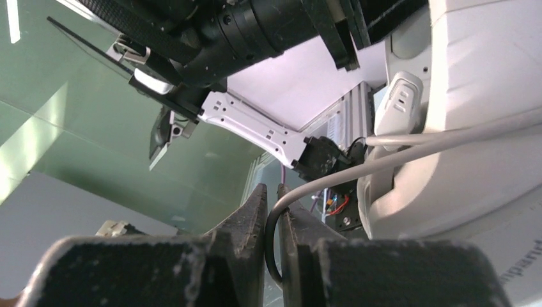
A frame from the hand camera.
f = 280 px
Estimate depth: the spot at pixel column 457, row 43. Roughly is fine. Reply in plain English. Seen from the camera, the spot at pixel column 457, row 43 lies at a depth of 3 in.
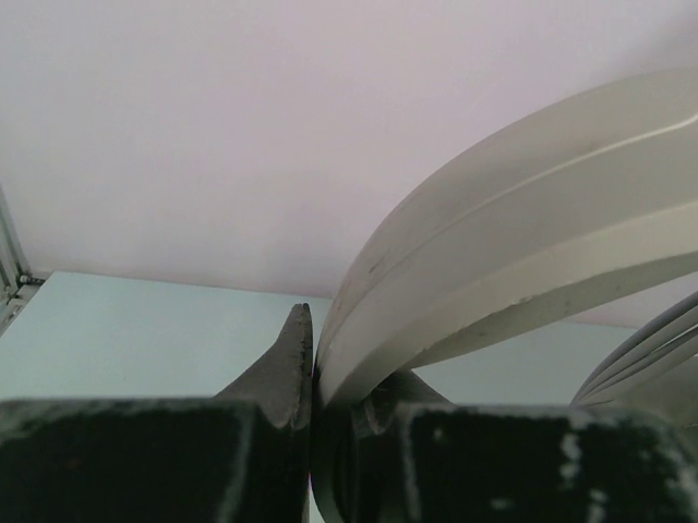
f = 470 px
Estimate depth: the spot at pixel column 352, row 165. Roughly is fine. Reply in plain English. Seen from the camera, the spot at pixel column 352, row 165 lies at a depth of 22 in.
